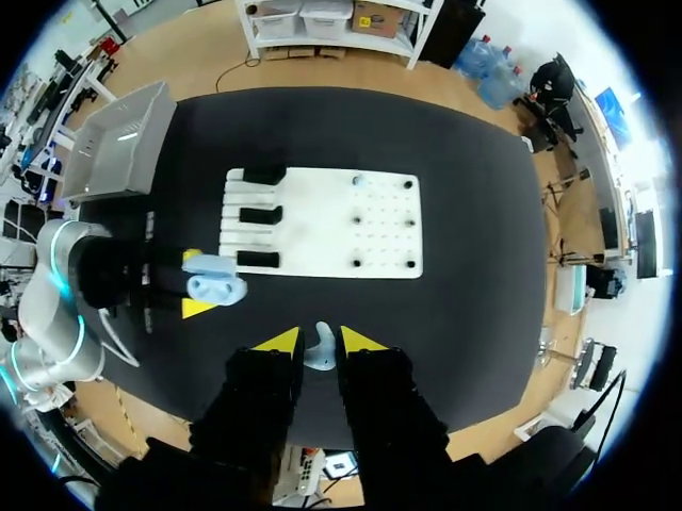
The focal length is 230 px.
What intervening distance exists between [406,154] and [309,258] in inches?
8.99

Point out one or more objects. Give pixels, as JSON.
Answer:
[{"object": "small pale blue earbud", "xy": [321, 349]}]

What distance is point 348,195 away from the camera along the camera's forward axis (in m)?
0.318

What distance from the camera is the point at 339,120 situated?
33.5cm

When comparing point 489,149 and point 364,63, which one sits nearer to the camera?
point 489,149

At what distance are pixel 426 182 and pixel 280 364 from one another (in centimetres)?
34.5

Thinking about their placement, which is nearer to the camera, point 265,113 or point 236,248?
point 236,248

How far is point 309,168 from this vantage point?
0.319 metres

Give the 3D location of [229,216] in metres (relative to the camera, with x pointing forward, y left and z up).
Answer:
(0.311, 0.145, 0.047)

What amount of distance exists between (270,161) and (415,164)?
232 mm

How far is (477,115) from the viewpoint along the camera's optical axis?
116.9 cm

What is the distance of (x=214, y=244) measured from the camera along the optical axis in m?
0.315

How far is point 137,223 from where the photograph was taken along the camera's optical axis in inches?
12.34

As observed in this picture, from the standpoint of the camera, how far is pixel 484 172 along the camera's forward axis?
0.335 meters

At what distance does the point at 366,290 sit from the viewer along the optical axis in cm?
31.5

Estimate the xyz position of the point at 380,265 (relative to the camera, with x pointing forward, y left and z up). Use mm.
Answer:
(312, -75, -24)

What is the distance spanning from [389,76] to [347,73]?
29.2cm

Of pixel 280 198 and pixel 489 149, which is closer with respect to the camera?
pixel 280 198
